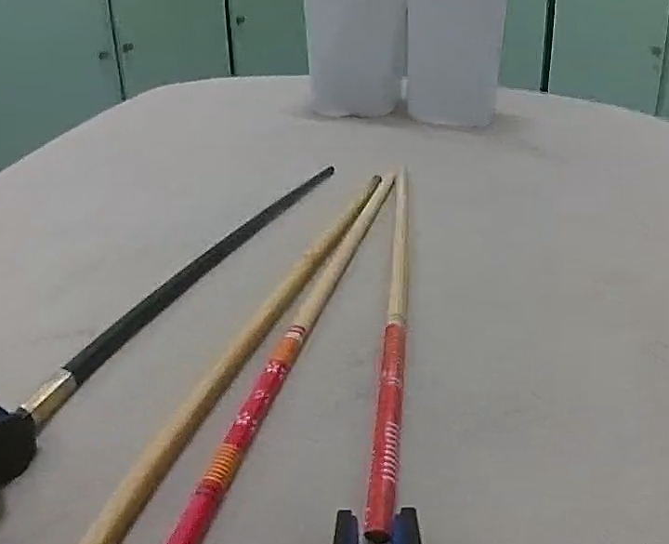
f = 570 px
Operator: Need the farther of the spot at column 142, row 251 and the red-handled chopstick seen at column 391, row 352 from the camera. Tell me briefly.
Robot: I think the spot at column 142, row 251.
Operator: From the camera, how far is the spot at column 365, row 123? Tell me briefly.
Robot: Roughly 41.6 cm.
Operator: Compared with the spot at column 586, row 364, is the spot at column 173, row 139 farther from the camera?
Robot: yep
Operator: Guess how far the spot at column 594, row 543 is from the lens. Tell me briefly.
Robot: 11.6 cm, roughly.
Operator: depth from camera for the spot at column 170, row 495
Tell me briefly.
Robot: Depth: 13.7 cm.
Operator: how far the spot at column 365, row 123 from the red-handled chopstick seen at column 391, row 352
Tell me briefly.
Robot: ~27.7 cm
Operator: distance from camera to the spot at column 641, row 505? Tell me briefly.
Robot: Maybe 12.4 cm.
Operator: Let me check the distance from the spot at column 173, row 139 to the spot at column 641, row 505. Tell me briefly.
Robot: Somewhere around 38.9 cm.
